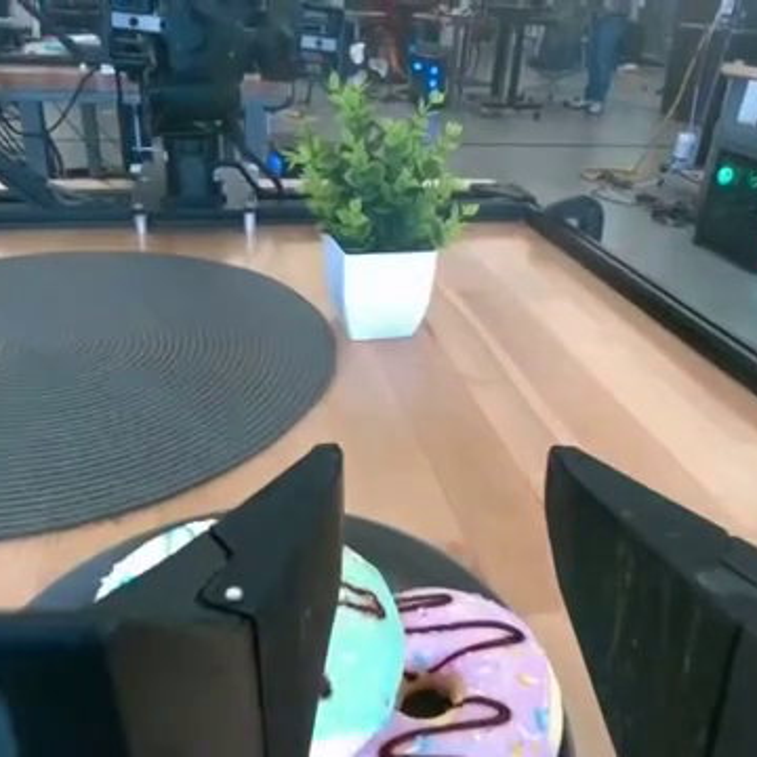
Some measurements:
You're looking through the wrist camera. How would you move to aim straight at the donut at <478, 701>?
right 1.9 centimetres, down 10.3 centimetres
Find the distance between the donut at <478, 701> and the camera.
around 19.9 centimetres
